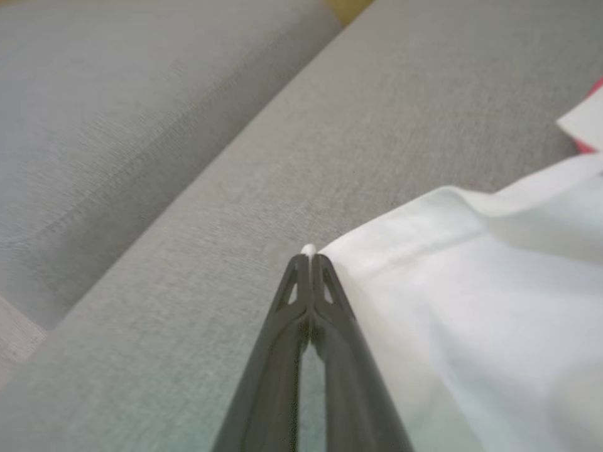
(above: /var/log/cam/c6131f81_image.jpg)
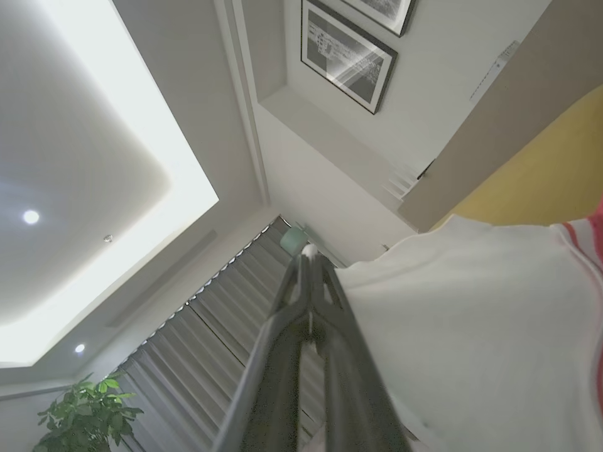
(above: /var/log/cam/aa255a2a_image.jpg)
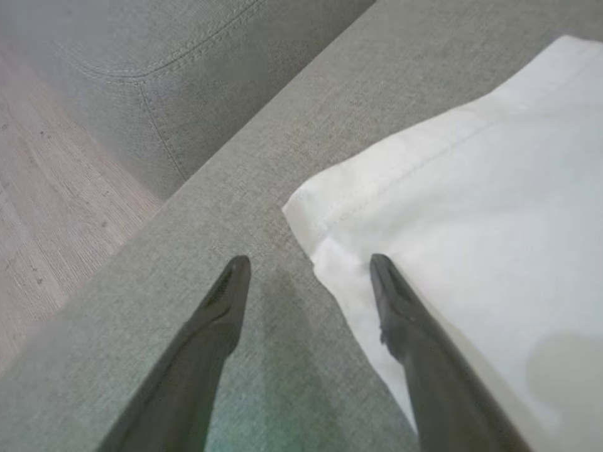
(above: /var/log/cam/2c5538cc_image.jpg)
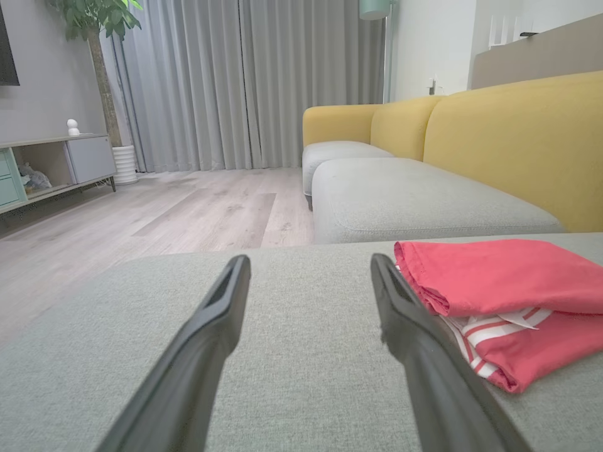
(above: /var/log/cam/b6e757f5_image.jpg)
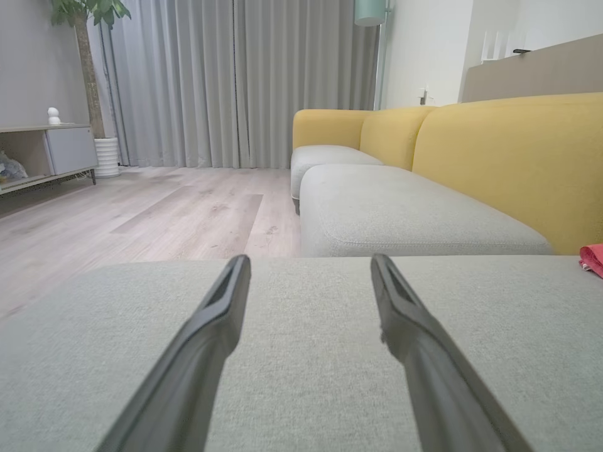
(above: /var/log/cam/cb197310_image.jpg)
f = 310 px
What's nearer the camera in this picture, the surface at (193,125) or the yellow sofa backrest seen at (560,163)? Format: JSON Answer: {"value": "yellow sofa backrest seen at (560,163)"}
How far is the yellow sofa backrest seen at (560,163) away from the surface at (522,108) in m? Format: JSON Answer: {"value_m": 0.270}
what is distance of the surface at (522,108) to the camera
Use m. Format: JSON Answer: {"value_m": 0.903}
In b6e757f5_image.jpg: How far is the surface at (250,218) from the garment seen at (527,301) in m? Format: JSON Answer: {"value_m": 1.698}
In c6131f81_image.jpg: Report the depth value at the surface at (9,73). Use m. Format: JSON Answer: {"value_m": 0.493}
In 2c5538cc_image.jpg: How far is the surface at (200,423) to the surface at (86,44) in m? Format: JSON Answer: {"value_m": 0.305}
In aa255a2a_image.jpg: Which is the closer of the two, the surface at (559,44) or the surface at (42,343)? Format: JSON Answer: {"value": "surface at (559,44)"}
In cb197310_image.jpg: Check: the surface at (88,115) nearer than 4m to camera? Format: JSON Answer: {"value": true}
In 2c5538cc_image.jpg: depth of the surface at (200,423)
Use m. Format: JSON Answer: {"value_m": 0.063}
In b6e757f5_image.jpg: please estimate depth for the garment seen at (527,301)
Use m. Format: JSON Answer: {"value_m": 0.240}
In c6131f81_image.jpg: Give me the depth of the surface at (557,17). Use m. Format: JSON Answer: {"value_m": 0.255}
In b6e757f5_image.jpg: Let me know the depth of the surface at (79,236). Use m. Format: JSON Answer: {"value_m": 1.663}
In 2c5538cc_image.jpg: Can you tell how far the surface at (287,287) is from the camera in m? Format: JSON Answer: {"value_m": 0.109}
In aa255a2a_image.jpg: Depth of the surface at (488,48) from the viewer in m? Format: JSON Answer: {"value_m": 1.178}
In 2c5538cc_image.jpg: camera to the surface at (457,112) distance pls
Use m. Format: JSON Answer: {"value_m": 0.122}
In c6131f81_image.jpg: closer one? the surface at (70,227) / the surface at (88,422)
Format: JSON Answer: {"value": "surface at (88,422)"}
